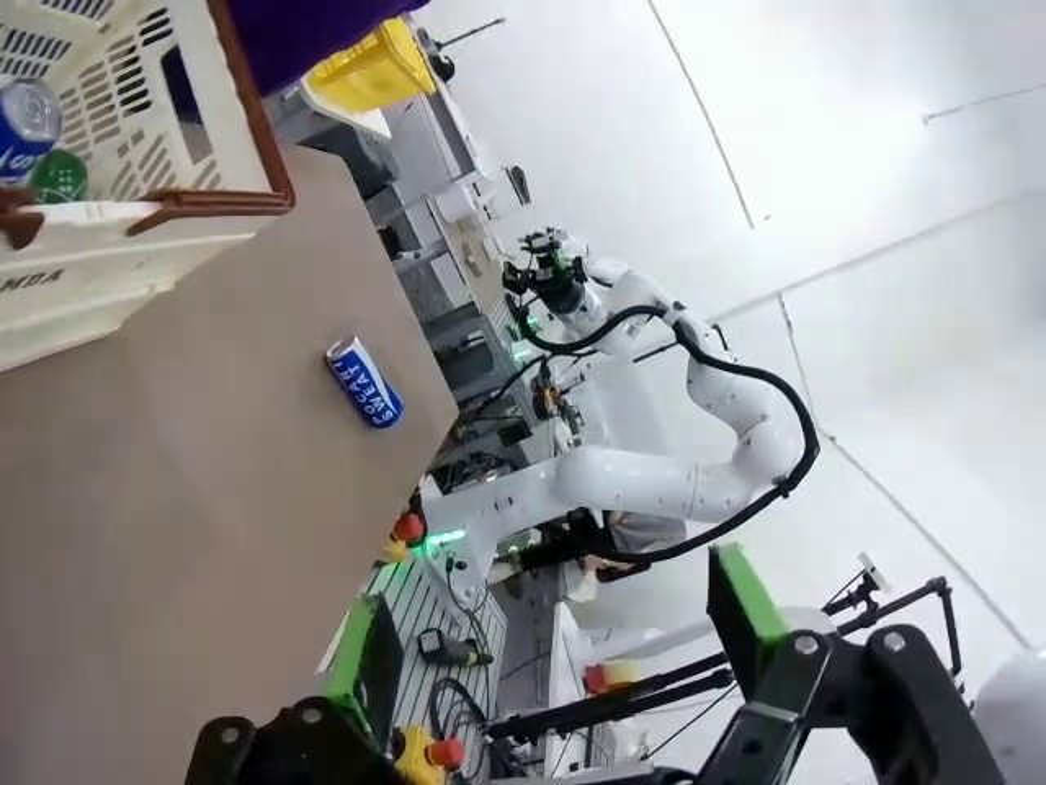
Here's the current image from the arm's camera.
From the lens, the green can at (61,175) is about 31.9 cm away.
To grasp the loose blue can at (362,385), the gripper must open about 5.6 cm.
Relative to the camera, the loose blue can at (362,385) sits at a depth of 78.0 cm.
